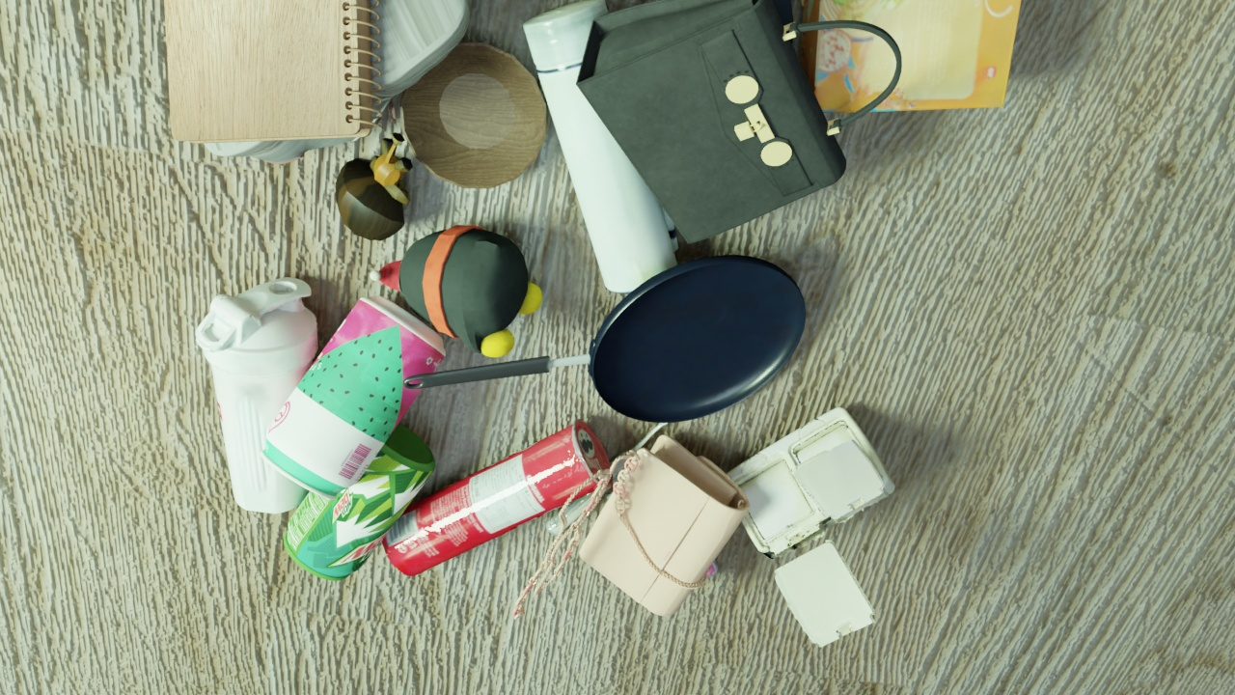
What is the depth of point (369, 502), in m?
0.80
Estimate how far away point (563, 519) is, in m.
0.88
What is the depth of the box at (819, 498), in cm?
79.5
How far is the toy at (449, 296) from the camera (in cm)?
75.6
